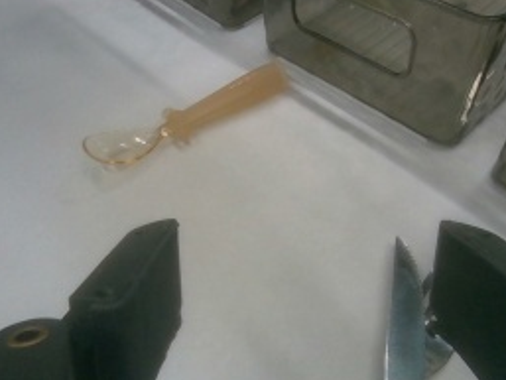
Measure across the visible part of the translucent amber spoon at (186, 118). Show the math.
True size ≈ 12.6 cm
Opposite edges: (93, 157), (284, 79)
Apparent size = √((284 − 93)² + (157 − 79)²) = 206 px
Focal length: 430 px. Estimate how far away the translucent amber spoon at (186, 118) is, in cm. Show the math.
Depth = focal length × true size ÷ apparent size = 430 × 12.6 ÷ 206 = 26.3 cm
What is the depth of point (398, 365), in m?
0.17
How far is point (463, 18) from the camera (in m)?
0.18
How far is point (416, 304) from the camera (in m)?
0.18
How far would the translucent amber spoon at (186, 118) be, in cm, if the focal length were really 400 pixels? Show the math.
Depth = focal length × true size ÷ apparent size = 400 × 12.6 ÷ 206 = 24.5 cm
